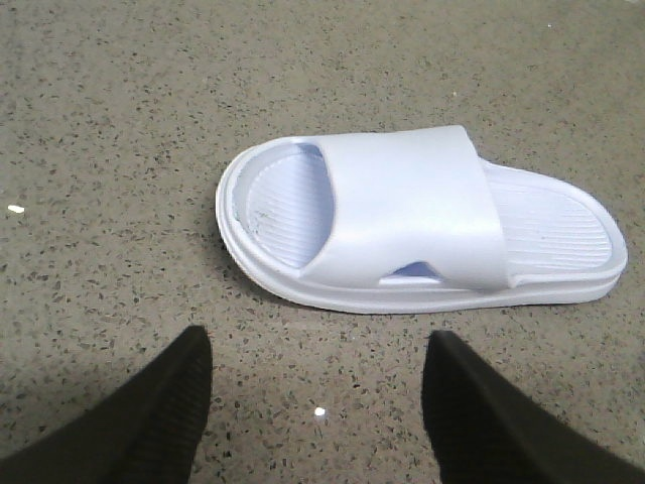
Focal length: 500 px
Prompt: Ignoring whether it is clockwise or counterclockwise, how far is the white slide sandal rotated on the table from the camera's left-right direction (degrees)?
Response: Around 6°.

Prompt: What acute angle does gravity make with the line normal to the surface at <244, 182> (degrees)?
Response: Around 46°.

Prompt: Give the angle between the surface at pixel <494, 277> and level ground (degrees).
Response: Around 78°.

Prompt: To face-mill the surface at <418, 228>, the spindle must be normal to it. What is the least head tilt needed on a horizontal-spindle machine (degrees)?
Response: Around 75°.

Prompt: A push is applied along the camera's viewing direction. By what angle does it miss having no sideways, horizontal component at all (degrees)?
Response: Around 37°.

